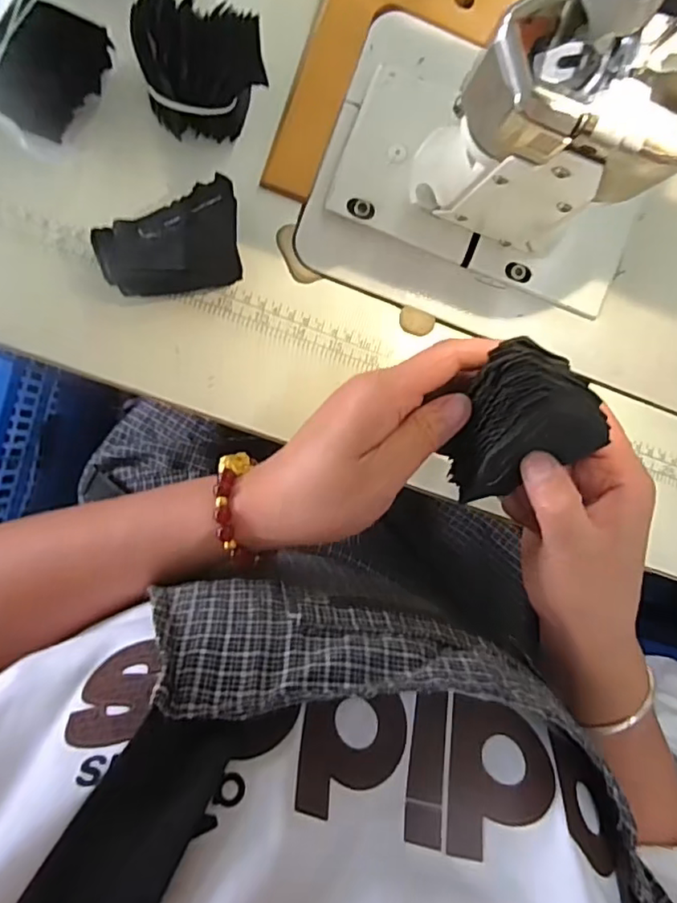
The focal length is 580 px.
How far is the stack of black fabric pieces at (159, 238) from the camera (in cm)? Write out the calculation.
Endpoints: (97, 263), (236, 200)
Physical span ~ 9.3 cm
Span in pixels = sqrt((236 - 97)**2 + (263 - 200)**2) = 153 px
Depth = focal length * physical span / span in pixels = 580 * 9.3 / 153 = 35.3 cm
